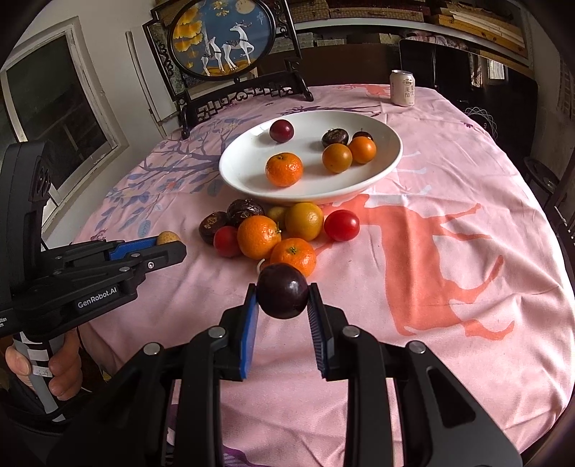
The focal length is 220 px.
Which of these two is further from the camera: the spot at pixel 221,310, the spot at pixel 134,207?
the spot at pixel 134,207

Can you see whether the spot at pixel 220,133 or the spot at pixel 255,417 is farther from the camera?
the spot at pixel 220,133

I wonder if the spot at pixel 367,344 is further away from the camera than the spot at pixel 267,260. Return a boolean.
false

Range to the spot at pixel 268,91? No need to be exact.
0.57 metres

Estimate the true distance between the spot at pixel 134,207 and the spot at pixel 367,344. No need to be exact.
0.44 metres

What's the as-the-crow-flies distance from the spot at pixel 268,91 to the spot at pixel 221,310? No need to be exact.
0.64 metres

